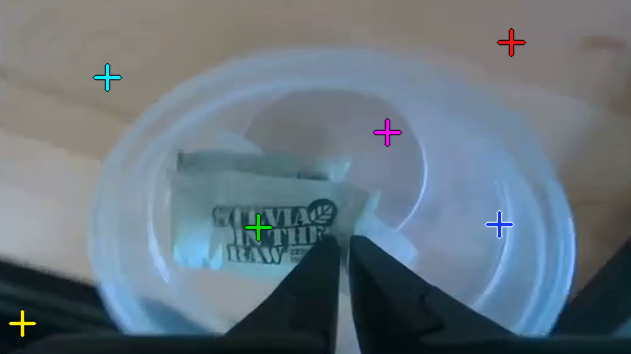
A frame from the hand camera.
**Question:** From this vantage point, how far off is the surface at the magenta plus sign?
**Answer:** 11.9 centimeters

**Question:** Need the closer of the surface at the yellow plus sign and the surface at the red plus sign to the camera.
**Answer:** the surface at the red plus sign

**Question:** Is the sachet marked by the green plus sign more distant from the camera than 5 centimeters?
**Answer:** yes

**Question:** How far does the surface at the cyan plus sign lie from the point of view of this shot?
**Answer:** 11.9 centimeters

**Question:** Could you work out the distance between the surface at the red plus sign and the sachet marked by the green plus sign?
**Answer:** 8.7 centimeters

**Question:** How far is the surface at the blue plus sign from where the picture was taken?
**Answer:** 13.1 centimeters

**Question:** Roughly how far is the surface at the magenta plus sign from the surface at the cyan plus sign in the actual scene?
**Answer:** 8.8 centimeters

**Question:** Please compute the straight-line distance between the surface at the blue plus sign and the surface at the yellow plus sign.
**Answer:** 21.4 centimeters

